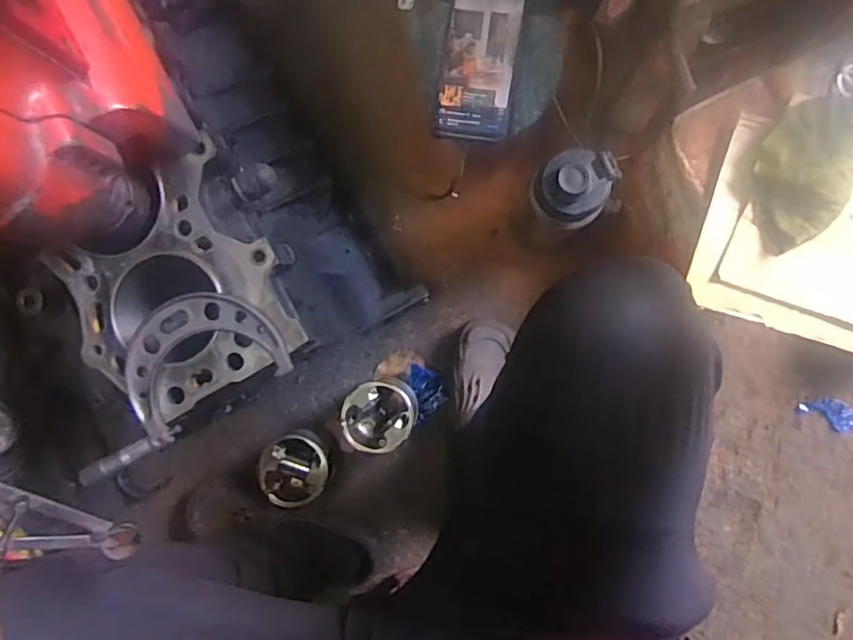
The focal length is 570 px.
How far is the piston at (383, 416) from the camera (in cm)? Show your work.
Opposite edges: (338, 416), (418, 416)
Real span: about 10.6 cm
Span in pixels = 418 - 338 = 80 px
Depth = focal length * real span / span in pixels = 570 * 10.6 / 80 = 75.5 cm
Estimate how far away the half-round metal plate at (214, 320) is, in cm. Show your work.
Opposite edges: (133, 408), (275, 324)
Real span: about 13.7 cm
Span in pixels = sqrt((275 - 133)^2 + (408 - 324)^2) = 165 px
Depth = focal length * real span / span in pixels = 570 * 13.7 / 165 = 47.3 cm
